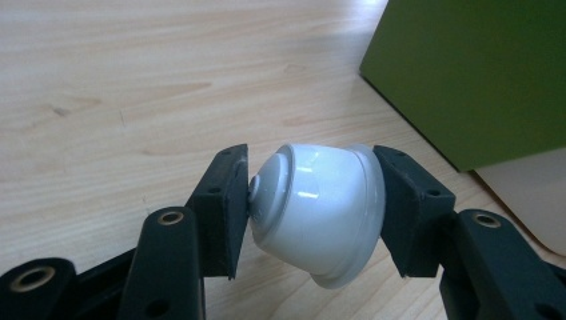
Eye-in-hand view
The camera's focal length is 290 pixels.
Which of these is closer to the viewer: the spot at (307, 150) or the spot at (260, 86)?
The spot at (307, 150).

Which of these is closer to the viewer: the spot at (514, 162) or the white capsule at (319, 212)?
The white capsule at (319, 212).

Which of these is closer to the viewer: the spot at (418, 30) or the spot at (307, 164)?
The spot at (307, 164).

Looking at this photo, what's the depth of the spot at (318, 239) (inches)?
About 3.3 inches.

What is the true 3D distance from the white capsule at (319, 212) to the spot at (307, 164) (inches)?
About 0.6 inches.

